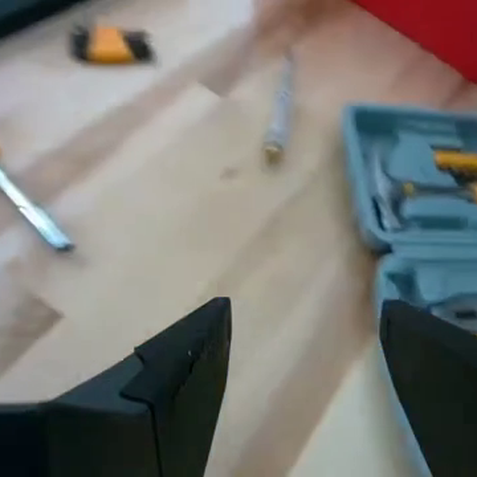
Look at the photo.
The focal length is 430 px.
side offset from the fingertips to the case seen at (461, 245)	109 millimeters to the right
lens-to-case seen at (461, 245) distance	275 millimeters
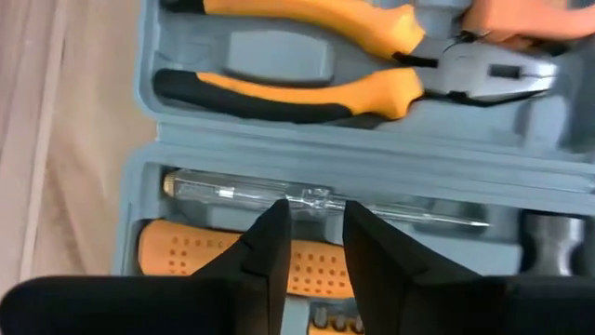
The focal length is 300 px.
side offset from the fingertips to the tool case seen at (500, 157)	70 millimeters to the right
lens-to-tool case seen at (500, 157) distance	120 millimeters
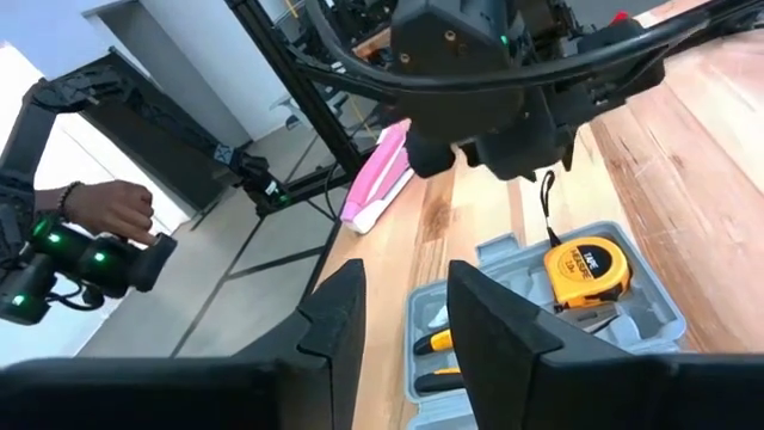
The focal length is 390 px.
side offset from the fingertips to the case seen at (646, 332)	166 millimeters to the right
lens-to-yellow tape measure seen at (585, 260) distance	311 millimeters
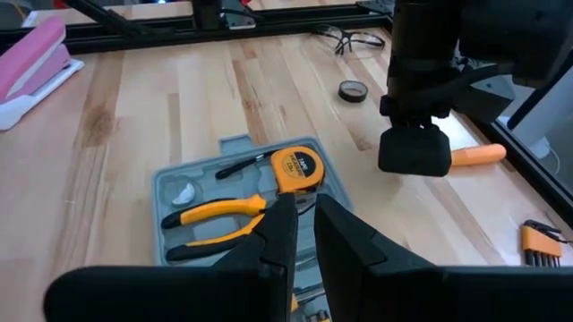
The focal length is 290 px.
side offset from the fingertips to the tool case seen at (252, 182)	51 millimeters to the left
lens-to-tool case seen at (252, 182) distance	344 millimeters
